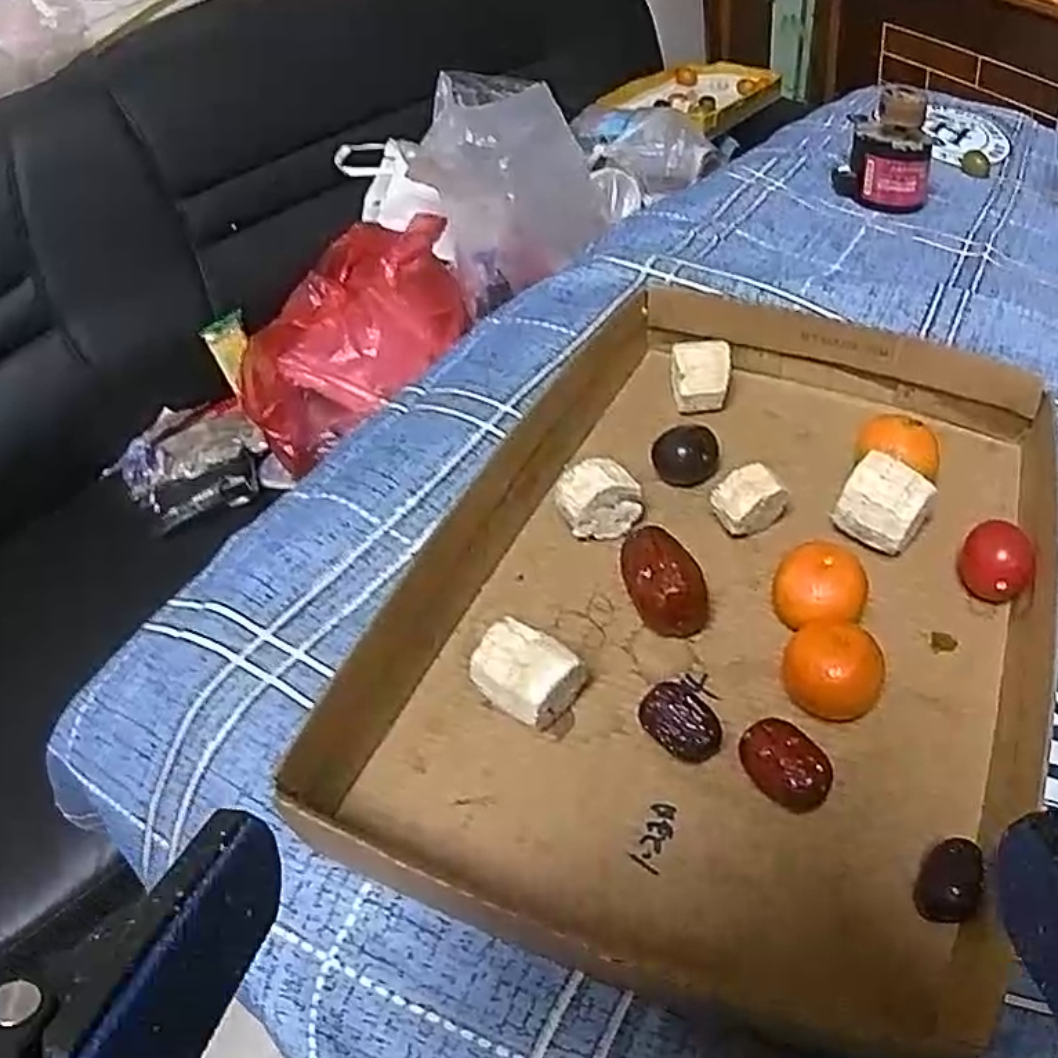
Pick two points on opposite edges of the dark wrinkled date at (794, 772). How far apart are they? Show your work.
Real size ≈ 3.2 cm
Opposite edges: (749, 728), (823, 801)
Size in the image = √((823 - 749)² + (801 - 728)²) = 104 px
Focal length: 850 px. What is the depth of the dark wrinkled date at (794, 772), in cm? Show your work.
Distance = focal length × real size / size in the image = 850 × 3.2 / 104 = 26.2 cm
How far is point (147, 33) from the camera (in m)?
0.817
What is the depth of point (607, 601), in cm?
31.0
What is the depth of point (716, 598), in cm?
31.1
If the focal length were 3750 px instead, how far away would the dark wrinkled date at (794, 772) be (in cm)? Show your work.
Distance = focal length × real size / size in the image = 3750 × 3.2 / 104 = 115.4 cm
